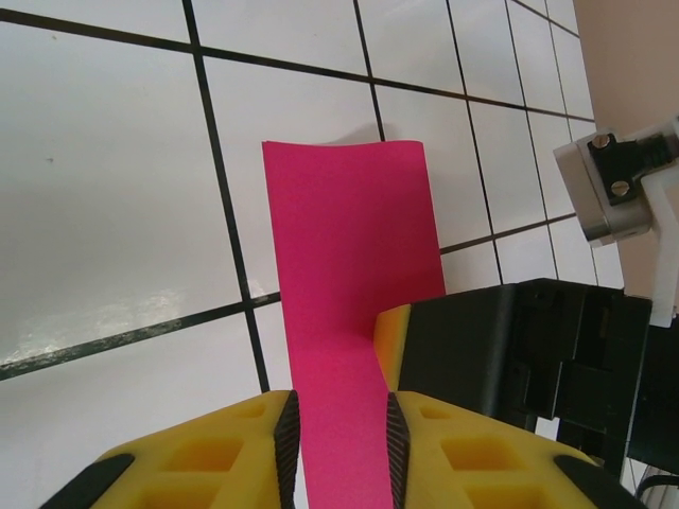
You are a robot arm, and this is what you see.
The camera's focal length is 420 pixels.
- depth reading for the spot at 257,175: 17.2 centimetres
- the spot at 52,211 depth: 12.3 centimetres
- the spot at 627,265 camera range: 50.4 centimetres
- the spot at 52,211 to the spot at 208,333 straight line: 6.2 centimetres
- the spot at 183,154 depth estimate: 15.2 centimetres
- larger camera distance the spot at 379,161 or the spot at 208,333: The spot at 379,161
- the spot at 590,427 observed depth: 12.7 centimetres
